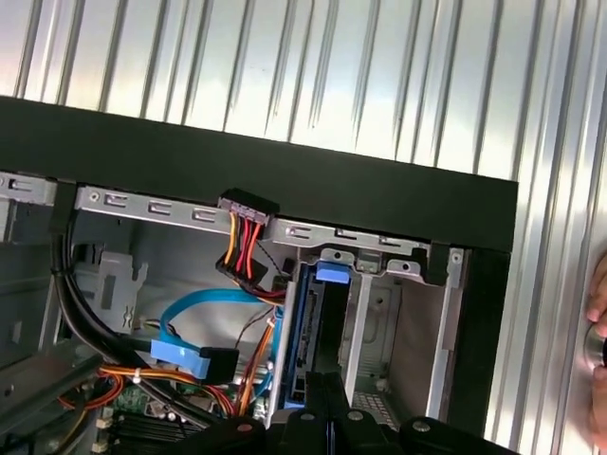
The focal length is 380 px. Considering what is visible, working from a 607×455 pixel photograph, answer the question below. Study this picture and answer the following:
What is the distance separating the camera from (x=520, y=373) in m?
0.358

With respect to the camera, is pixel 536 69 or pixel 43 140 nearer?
pixel 43 140

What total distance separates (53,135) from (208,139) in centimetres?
7.5

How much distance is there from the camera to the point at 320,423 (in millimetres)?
107

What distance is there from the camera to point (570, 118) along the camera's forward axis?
367 millimetres

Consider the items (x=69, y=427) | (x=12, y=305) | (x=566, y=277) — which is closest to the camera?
(x=12, y=305)

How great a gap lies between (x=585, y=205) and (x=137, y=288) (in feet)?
1.373

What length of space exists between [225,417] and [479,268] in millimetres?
212

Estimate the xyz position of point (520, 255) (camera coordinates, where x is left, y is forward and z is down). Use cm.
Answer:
(-21.0, 36.2, 2.3)

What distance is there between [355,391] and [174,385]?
157mm

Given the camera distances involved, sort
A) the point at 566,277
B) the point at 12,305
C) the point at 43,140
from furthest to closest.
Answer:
1. the point at 566,277
2. the point at 12,305
3. the point at 43,140

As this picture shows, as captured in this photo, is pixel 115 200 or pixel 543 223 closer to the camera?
pixel 115 200

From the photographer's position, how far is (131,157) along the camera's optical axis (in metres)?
0.179

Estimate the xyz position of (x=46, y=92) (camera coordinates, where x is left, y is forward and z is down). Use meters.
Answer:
(0.249, 0.359, -0.135)

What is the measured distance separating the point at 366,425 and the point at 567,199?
0.362 m

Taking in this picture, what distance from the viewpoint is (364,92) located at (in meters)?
0.363

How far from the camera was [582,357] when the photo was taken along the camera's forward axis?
0.360 metres

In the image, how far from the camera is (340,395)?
0.426 feet

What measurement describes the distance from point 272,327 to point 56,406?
0.221 metres

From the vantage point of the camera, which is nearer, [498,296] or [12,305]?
[498,296]

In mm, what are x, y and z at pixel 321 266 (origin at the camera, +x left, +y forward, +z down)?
(-9, 193, 18)

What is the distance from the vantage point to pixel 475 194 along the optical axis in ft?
0.598

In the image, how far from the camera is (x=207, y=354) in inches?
5.77
